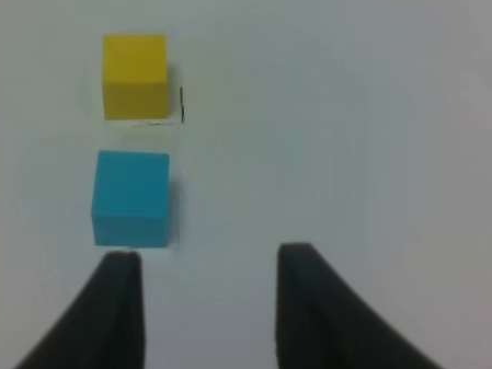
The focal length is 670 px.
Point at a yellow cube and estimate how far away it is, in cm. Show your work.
Position in the image: (134, 65)
Opposite edges: (134, 35), (134, 118)
Size in the image = 118 - 35 = 83 px
Actual size ≈ 5.4 cm
Distance = focal length · actual size / size in the image = 670 · 5.4 / 83 = 43.6 cm
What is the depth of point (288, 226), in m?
0.402
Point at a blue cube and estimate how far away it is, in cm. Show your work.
Position in the image: (132, 180)
Opposite edges: (130, 152), (130, 246)
Size in the image = 246 - 152 = 94 px
Actual size ≈ 5.4 cm
Distance = focal length · actual size / size in the image = 670 · 5.4 / 94 = 38.5 cm
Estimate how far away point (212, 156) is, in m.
0.430
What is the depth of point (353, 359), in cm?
8.1
